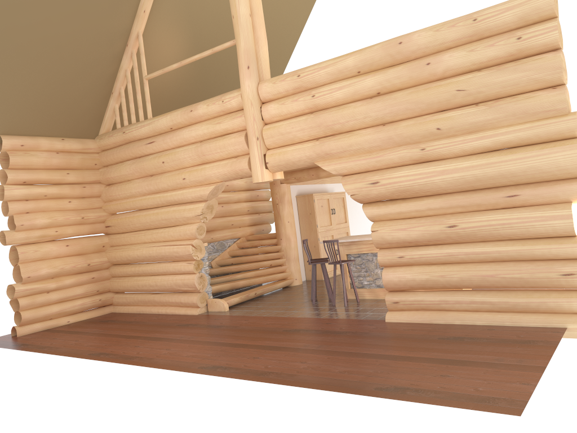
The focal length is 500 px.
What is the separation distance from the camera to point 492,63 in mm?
7114

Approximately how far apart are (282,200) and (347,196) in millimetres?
3815

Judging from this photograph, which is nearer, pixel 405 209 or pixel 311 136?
pixel 405 209

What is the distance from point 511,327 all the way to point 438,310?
112 centimetres

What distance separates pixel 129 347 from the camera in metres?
8.54

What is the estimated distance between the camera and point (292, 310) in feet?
32.7

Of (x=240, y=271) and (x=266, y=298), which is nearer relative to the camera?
(x=266, y=298)

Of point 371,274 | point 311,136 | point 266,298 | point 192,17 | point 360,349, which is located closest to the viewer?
point 360,349

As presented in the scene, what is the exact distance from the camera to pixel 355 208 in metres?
16.9

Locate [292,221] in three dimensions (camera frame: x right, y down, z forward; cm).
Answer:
(10, 13, 1358)

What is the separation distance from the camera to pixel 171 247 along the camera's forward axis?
36.5 feet

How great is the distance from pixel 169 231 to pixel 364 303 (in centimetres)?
467

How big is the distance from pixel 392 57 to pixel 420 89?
0.73 m

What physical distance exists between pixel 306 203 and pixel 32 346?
24.7ft

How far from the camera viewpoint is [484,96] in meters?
7.12

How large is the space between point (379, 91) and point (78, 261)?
26.7ft

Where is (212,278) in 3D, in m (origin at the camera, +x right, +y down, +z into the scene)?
(-1.90, 1.54, 12.50)

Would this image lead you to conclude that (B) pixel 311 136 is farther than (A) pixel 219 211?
No

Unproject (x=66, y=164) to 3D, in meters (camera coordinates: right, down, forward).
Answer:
(-5.28, -1.24, 11.91)

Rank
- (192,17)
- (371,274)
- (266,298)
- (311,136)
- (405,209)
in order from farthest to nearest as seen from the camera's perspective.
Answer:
1. (192,17)
2. (266,298)
3. (371,274)
4. (311,136)
5. (405,209)

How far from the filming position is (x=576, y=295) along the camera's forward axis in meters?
6.60

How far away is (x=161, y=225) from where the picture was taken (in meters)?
11.5

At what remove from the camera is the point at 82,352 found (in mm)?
8582
